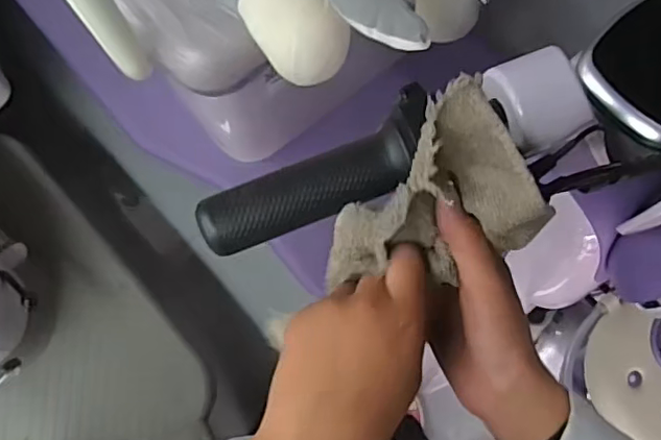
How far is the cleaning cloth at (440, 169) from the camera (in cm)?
30.4
